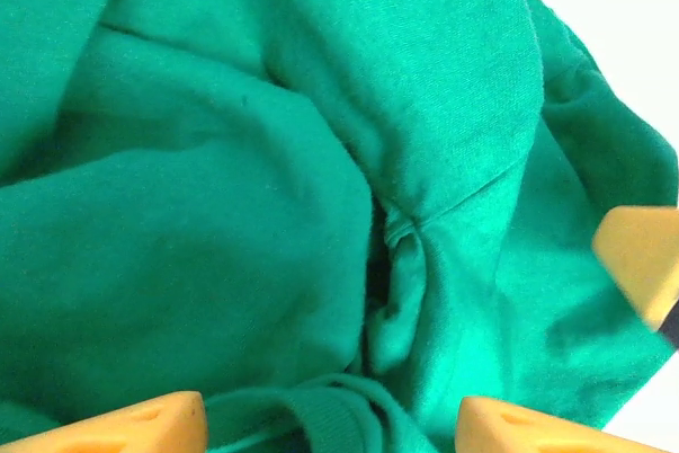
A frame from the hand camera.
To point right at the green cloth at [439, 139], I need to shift 3.2 centimetres right and 4.5 centimetres up.
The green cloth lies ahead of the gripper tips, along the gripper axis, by 6.4 centimetres.
